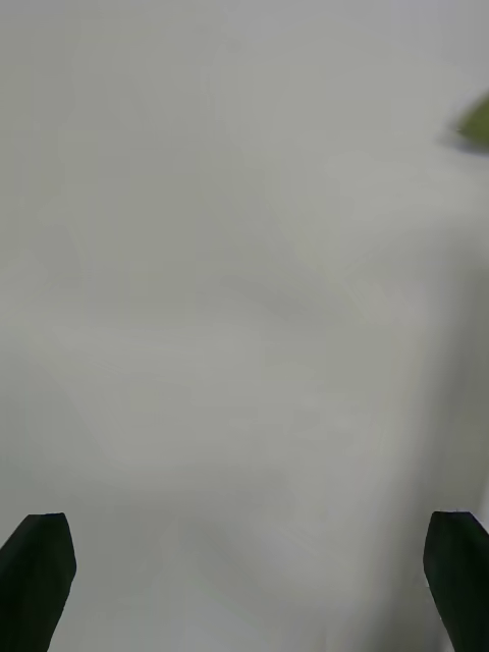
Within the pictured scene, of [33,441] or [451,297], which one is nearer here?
[451,297]

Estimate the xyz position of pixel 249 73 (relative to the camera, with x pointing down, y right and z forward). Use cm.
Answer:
(-11.1, 0.4, 17.3)

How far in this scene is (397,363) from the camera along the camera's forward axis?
0.560ft

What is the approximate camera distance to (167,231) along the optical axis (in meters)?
0.179

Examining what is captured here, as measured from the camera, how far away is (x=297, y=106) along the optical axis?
17.2cm

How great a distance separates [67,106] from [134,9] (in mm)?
52

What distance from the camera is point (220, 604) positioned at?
182mm

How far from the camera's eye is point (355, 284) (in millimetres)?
172

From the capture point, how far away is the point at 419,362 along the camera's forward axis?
170 millimetres

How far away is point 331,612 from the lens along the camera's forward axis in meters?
0.177

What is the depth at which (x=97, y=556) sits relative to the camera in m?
0.187

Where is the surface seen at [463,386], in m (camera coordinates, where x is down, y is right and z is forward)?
(0.025, 0.095, 0.168)

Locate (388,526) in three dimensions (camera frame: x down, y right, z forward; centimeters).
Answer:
(8.7, 6.5, 17.3)

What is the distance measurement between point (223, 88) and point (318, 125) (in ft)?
0.148

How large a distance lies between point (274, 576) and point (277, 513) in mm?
29

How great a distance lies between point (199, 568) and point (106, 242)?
15.5 centimetres

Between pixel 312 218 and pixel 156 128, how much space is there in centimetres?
8.1

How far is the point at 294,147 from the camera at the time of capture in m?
0.172

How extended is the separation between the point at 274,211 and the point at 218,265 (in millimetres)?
34
